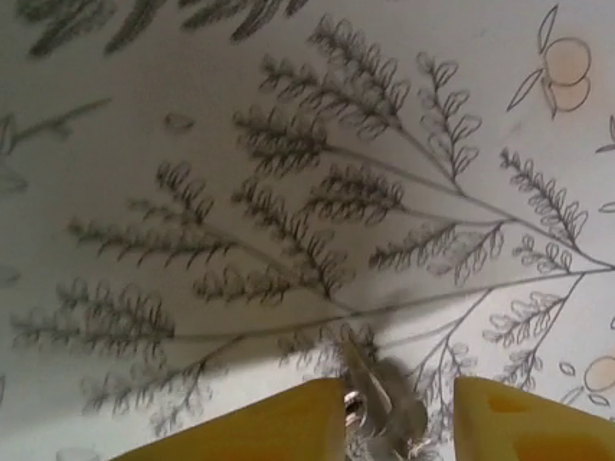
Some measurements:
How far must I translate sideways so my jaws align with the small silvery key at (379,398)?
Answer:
0.4 centimeters left, approximately.
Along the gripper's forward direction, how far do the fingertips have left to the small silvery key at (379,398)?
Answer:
Around 1.4 centimeters to go.
